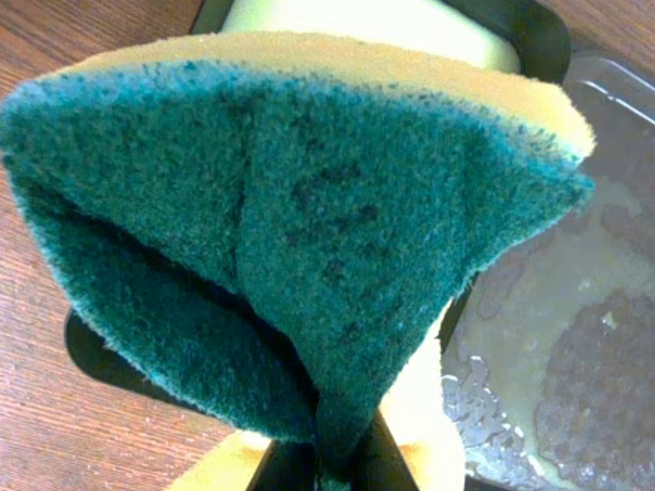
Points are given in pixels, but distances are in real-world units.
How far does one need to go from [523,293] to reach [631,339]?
100mm

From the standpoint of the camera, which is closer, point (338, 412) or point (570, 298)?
point (338, 412)

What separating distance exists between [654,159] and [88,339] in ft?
1.240

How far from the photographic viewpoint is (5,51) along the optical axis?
0.251 m

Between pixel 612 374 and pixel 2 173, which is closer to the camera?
pixel 2 173

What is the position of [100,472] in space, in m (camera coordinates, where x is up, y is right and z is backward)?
(-0.130, -0.130, -0.276)

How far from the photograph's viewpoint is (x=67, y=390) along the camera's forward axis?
0.269 m

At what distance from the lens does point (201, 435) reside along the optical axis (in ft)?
0.939

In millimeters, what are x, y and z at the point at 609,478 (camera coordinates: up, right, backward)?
(-174, 210, -349)

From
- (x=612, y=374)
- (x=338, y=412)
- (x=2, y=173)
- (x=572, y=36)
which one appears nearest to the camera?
(x=338, y=412)

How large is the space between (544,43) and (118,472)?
35.3 cm

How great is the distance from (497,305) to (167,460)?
22.7 cm

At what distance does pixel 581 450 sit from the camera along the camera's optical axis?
34.2 centimetres

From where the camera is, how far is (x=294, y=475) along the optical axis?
6.6cm

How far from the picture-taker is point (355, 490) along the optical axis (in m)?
0.063

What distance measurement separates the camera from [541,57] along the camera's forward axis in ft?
0.945

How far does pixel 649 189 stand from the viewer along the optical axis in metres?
0.335

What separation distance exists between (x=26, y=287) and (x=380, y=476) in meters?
0.258

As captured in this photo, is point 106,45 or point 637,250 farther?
point 637,250

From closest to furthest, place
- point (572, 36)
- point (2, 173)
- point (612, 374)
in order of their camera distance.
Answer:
point (2, 173) → point (572, 36) → point (612, 374)

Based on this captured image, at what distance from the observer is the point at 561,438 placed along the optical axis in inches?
13.29

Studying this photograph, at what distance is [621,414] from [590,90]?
0.767 feet

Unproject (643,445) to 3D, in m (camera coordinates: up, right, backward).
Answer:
(-0.151, 0.238, -0.353)
